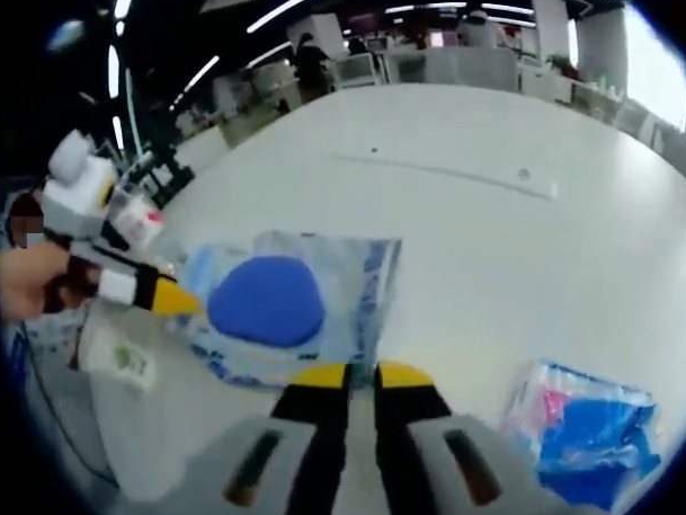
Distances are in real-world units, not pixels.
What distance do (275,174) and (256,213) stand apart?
0.103 m

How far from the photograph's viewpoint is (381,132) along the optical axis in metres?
0.353

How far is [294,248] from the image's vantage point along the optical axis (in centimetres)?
19.4

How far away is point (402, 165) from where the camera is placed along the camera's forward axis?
26.5 centimetres

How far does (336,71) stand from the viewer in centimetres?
208.4

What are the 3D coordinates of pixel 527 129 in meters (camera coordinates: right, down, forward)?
(0.321, -0.230, 0.273)

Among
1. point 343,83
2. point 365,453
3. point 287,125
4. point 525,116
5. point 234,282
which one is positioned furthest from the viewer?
point 343,83

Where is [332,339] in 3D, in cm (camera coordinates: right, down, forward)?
(-0.6, 4.9, 13.4)

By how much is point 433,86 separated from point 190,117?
5249 mm

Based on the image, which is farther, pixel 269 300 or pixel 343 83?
pixel 343 83

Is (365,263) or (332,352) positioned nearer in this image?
(332,352)

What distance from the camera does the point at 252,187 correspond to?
1.118 ft

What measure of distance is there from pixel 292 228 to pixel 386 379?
0.182 m

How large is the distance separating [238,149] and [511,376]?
731 mm

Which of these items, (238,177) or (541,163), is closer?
(541,163)

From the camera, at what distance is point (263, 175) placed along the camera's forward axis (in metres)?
0.364

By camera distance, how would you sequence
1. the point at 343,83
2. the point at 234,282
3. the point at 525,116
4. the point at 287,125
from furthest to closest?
1. the point at 343,83
2. the point at 287,125
3. the point at 525,116
4. the point at 234,282

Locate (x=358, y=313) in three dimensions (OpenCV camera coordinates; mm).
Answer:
(9, 33, 137)

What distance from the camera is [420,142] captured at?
29.6cm

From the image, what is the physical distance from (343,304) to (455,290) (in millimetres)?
75

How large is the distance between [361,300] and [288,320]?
50 millimetres

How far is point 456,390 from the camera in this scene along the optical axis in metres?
0.103

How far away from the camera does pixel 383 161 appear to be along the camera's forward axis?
282 millimetres
